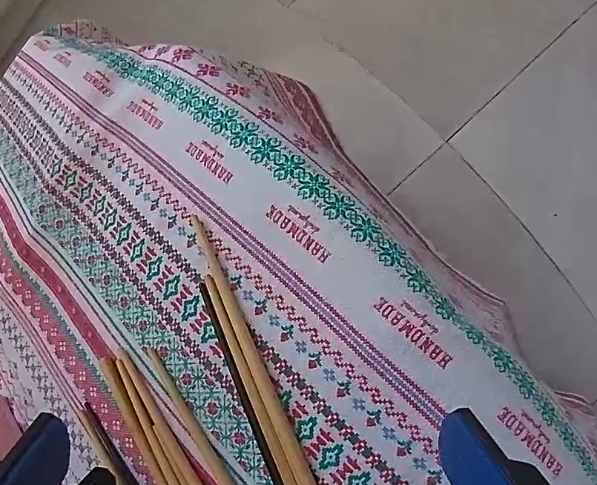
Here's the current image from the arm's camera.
Input: The surface at column 139, row 254 is how far from the camera, in cm? Reply in plain English.
Output: From the lens, the surface at column 139, row 254 is about 25.5 centimetres away.
Input: The surface at column 380, row 99 is how far from the camera, in cm? Reply in plain English.
Output: From the lens, the surface at column 380, row 99 is about 48.4 centimetres away.
Input: The surface at column 408, row 83 is how far from the camera, in cm? Reply in plain English.
Output: From the lens, the surface at column 408, row 83 is about 47.3 centimetres away.
Input: The surface at column 483, row 449 is how far from the camera, in cm? Reply in plain English.
Output: From the lens, the surface at column 483, row 449 is about 8.8 centimetres away.
Input: The surface at column 176, row 185 is how far from the camera, in cm? Reply in plain English.
Output: From the lens, the surface at column 176, row 185 is about 25.2 centimetres away.
Input: The surface at column 231, row 66 is how far from the camera, in cm? Reply in plain English.
Output: From the lens, the surface at column 231, row 66 is about 29.1 centimetres away.
Input: Can you tell how far the surface at column 494, row 351 is from the camera, in cm? Reply in plain English.
Output: Relative to the camera, the surface at column 494, row 351 sits at a depth of 17.9 centimetres.
